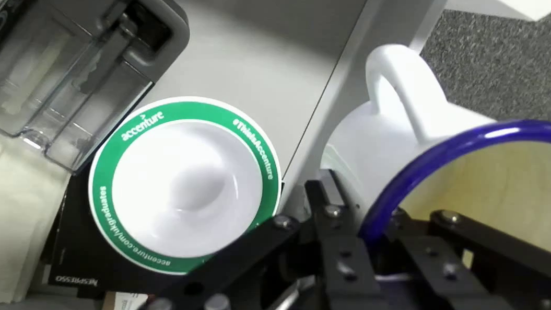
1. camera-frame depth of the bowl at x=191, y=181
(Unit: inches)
13.0 inches, roughly.
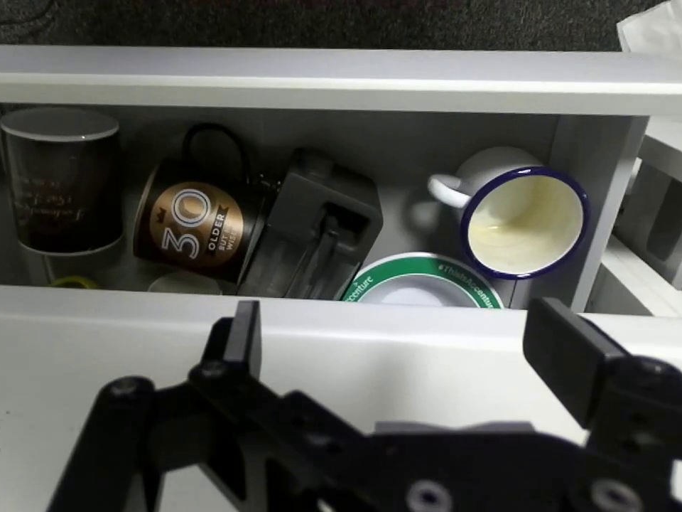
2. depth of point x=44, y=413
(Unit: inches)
12.1 inches, roughly.
